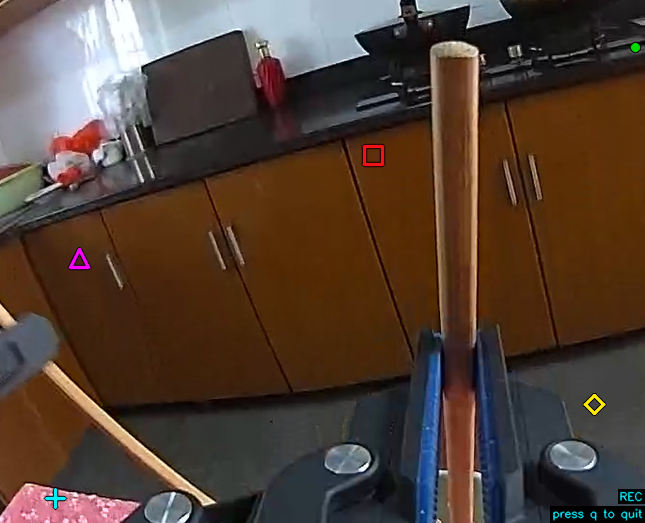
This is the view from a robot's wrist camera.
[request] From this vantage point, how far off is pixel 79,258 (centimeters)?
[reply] Around 168 cm.
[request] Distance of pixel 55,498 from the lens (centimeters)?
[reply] Estimated at 56 cm.
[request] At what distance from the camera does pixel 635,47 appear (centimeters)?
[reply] Maybe 112 cm.
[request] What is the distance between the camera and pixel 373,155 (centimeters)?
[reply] It's about 131 cm away.
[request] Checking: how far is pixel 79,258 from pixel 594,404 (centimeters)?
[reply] That's roughly 149 cm.
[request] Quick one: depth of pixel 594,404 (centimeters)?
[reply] It's roughly 125 cm from the lens.
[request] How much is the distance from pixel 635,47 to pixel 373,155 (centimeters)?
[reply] Just about 66 cm.
